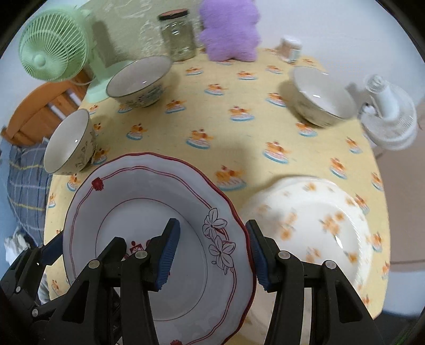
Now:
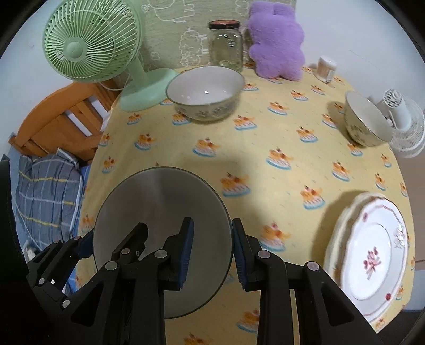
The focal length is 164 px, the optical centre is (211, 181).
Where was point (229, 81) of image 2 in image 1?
[163, 69]
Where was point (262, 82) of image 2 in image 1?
[209, 66]
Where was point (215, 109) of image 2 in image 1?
[139, 97]
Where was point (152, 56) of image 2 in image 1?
[116, 50]
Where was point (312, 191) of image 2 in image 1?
[230, 172]
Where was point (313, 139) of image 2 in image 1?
[248, 118]
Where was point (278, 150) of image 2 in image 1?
[201, 130]
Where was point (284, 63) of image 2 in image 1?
[233, 44]
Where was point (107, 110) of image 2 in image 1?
[81, 101]
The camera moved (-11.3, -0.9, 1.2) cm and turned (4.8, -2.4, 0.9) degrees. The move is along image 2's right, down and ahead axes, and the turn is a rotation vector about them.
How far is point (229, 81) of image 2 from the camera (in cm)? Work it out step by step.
In image 1: (163, 69)
Lens distortion: too large to triangulate
Estimated depth ≈ 24.9 cm
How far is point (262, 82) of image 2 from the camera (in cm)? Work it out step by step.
In image 1: (209, 66)
Lens distortion: too large to triangulate
Estimated depth ≈ 32.0 cm
